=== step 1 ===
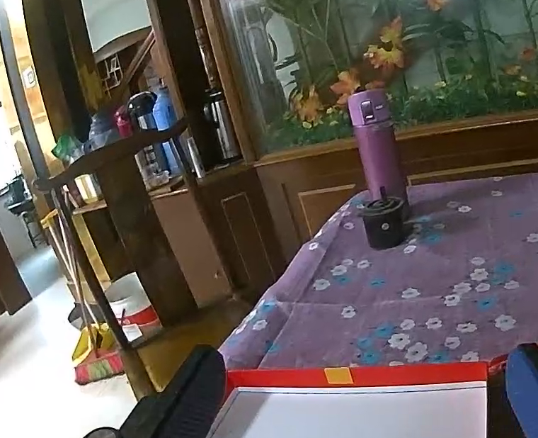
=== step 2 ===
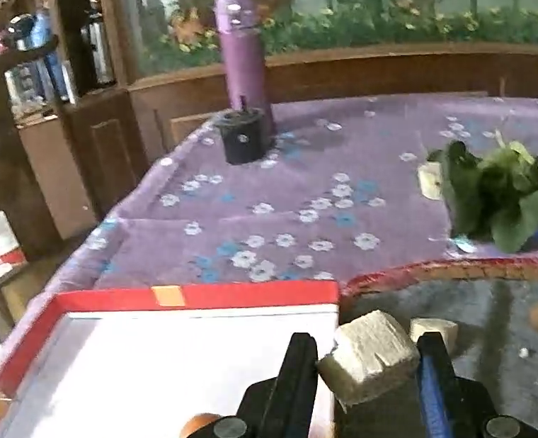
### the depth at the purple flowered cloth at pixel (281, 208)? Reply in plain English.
The purple flowered cloth at pixel (281, 208) sits about 0.47 meters away.

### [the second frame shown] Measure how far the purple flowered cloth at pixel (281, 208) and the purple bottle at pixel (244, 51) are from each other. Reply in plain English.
0.27 meters

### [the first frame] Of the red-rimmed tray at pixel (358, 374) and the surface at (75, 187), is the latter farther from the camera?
Yes.

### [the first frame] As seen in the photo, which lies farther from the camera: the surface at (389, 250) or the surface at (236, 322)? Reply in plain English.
The surface at (236, 322) is deeper.

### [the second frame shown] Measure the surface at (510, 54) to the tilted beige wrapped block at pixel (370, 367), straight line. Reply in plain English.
1.41 meters

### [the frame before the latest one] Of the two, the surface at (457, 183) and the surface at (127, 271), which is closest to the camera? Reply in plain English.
The surface at (457, 183) is closer to the camera.

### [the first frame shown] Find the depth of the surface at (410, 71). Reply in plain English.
Looks like 1.37 meters.

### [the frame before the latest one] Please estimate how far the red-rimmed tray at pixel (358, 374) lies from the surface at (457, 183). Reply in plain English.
Around 0.52 meters.

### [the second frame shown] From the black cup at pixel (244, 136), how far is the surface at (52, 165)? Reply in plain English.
Close to 1.11 meters.

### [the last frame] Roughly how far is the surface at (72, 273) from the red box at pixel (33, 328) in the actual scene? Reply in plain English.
About 0.09 meters apart.

